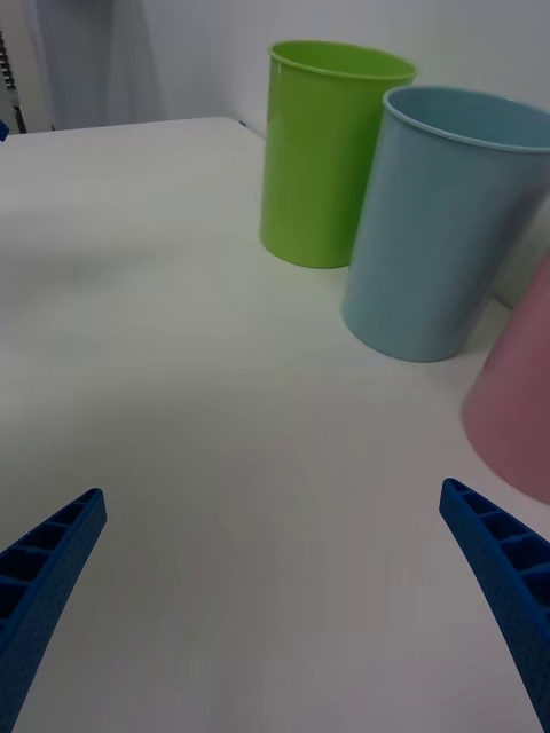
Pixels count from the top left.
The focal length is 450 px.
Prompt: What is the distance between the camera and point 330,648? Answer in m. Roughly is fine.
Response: That's 0.28 metres.

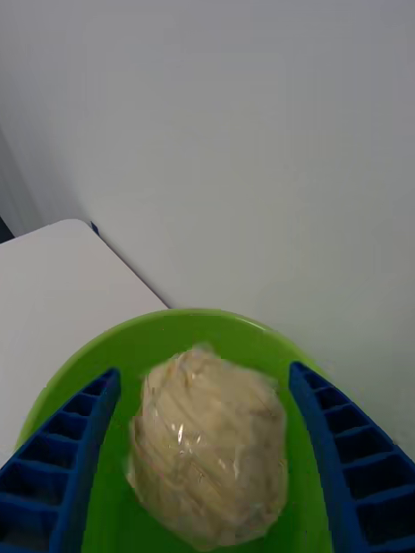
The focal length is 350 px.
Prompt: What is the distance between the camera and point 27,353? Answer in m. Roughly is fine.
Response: That's 0.45 metres.

